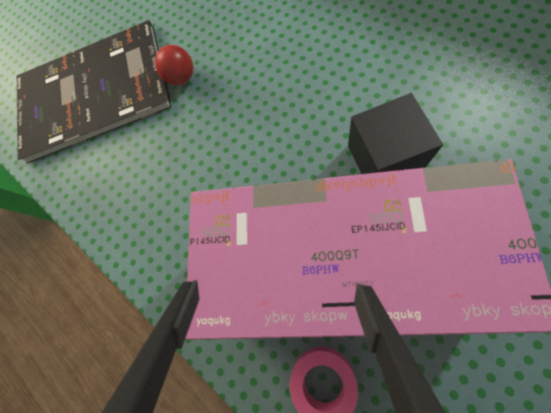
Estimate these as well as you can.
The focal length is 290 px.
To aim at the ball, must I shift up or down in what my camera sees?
up
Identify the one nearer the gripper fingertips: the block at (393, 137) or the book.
block
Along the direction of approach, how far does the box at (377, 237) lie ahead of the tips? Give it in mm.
60
